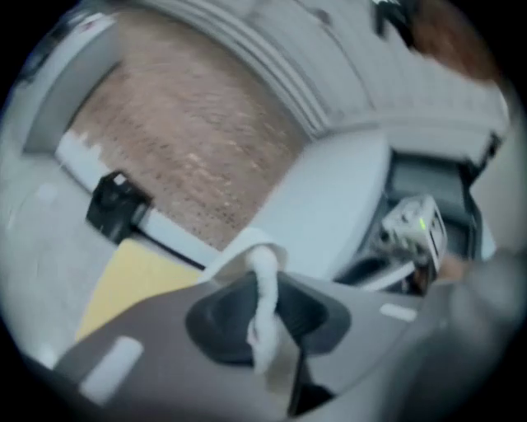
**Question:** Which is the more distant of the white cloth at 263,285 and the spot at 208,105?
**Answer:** The spot at 208,105

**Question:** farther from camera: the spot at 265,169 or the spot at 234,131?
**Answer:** The spot at 265,169

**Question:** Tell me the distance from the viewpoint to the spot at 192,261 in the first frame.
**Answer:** 140.5 centimetres

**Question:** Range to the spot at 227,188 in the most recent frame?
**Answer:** 142.7 centimetres

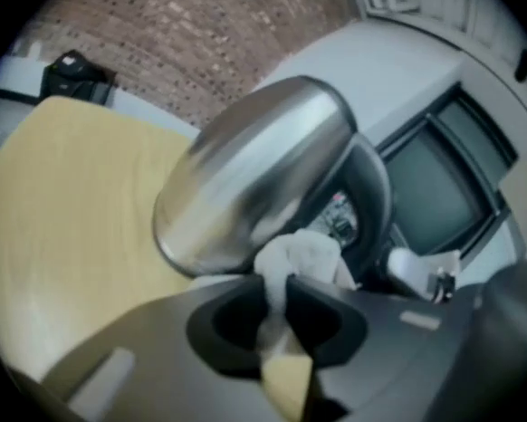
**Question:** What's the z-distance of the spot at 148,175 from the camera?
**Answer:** 18.6 centimetres

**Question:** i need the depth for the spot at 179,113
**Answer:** 102.5 centimetres

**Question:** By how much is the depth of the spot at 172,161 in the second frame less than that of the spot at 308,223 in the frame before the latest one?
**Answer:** 77.6 centimetres

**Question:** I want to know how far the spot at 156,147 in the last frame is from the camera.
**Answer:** 22.4 centimetres

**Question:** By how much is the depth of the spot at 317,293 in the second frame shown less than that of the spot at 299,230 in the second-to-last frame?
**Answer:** 97.8 centimetres

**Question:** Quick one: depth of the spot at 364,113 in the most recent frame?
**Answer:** 51.6 centimetres

